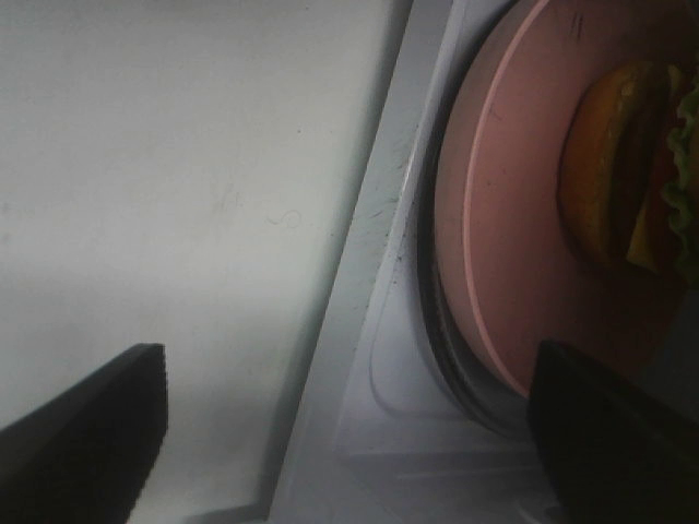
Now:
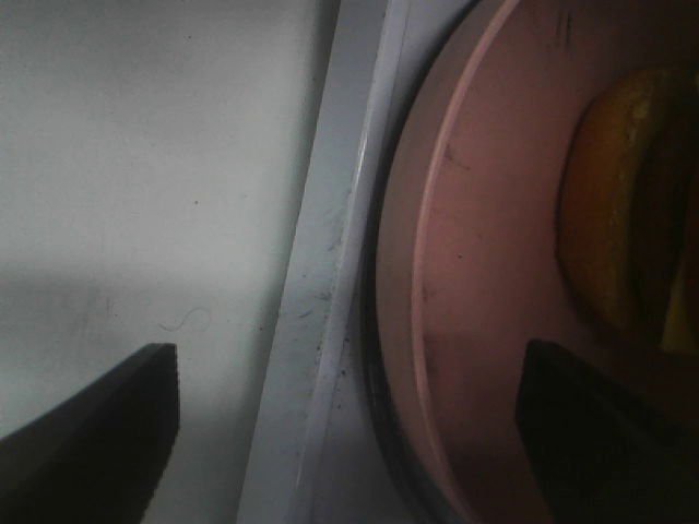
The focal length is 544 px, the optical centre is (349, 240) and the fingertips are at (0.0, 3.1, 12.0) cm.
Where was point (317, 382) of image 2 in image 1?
[384, 258]
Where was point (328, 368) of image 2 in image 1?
[392, 250]
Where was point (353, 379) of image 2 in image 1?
[406, 264]
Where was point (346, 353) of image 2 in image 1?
[403, 245]
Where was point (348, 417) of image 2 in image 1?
[401, 291]
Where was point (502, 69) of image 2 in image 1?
[533, 49]
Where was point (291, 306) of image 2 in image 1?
[364, 210]
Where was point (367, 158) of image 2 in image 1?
[431, 104]
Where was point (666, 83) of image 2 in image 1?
[648, 72]
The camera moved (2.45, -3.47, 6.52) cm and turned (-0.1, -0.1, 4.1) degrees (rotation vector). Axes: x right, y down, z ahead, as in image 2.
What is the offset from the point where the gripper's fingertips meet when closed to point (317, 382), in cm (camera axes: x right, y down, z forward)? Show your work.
Same point in image 1: (384, 258)
Lens distortion: small
With the camera's turn undone = (384, 258) rotated by (0.1, 0.1, -4.1) degrees = (386, 254)
Parallax in y = 254 - 382 = -128 px
Pixels from centre = 254 - 240 = 14 px
Depth = (focal length * move down - pixels from centre * move ahead) / parallax = (544 * (-3.47) - 14 * 6.52) / (-128) = (-1887.68 - 91.28) / (-128) = -1978.96 / (-128) = 15.5 cm
Right of the camera = (x - centre x) * depth / focal length = (317 - 349) * 15.5 / 544 = -0.9 cm
Down from the camera = (y - centre y) * depth / focal length = (382 - 240) * 15.5 / 544 = 4.0 cm
Offset = (right, down, depth) - fingertips = (-0.9, 4.0, 15.5) - (0.0, 3.1, 12.0) = (-0.9, 0.9, 3.5) cm
Would the fingertips close on that exact spot? no
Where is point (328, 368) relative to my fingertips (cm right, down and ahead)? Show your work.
Same point in image 1: (392, 250)
Lens distortion: small
With the camera's turn undone = (392, 250) rotated by (0.1, 0.1, -4.1) degrees = (394, 246)
Parallax in y = 246 - 368 = -122 px
Pixels from centre = 246 - 240 = 6 px
Depth = (focal length * move down - pixels from centre * move ahead) / parallax = (544 * (-3.47) - 6 * 6.52) / (-122) = (-1887.68 - 39.12) / (-122) = -1926.8 / (-122) = 15.8 cm
Right of the camera = (x - centre x) * depth / focal length = (328 - 349) * 15.8 / 544 = -0.6 cm
Down from the camera = (y - centre y) * depth / focal length = (368 - 240) * 15.8 / 544 = 3.7 cm
Offset = (right, down, depth) - fingertips = (-0.6, 3.7, 15.8) - (0.0, 3.1, 12.0) = (-0.6, 0.6, 3.8) cm
Would the fingertips close on that exact spot? no
